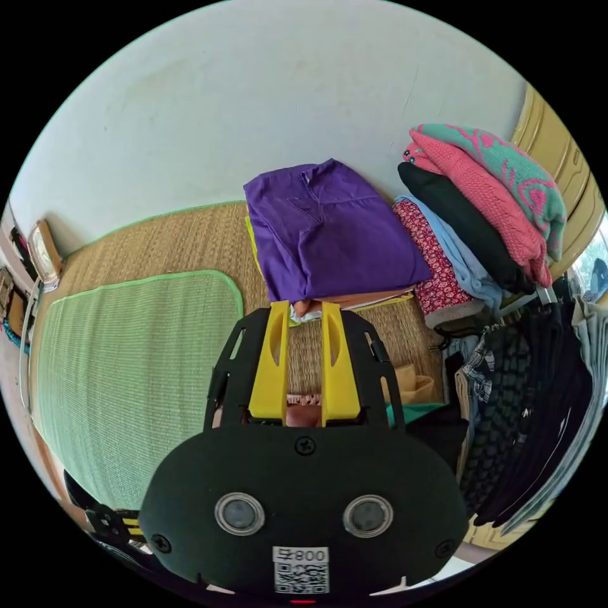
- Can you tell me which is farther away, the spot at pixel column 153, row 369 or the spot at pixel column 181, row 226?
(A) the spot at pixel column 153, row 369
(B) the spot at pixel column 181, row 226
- B
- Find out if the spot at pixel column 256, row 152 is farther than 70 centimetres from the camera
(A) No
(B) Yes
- A
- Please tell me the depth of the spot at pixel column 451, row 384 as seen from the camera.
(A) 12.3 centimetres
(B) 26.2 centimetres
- B
